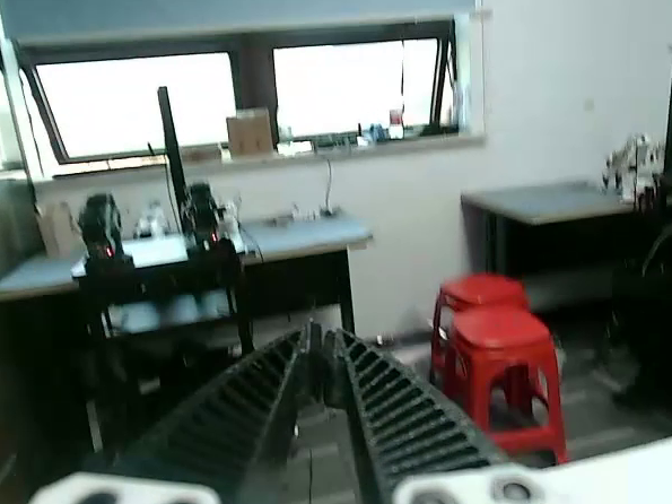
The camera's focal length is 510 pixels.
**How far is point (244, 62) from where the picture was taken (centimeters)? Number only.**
209.5

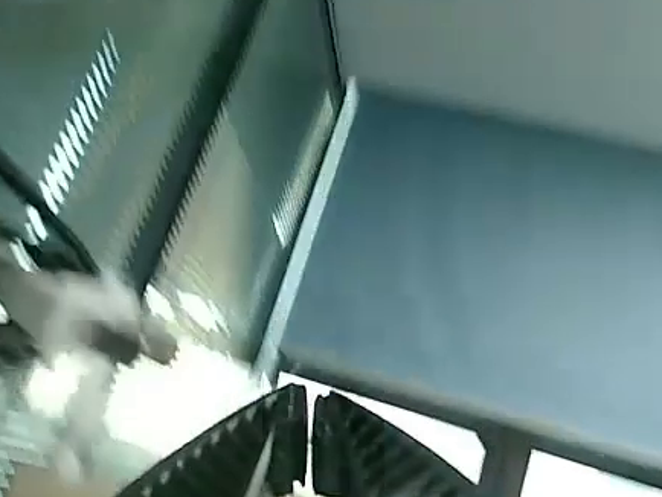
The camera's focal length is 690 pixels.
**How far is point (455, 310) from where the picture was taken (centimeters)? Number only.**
214.1

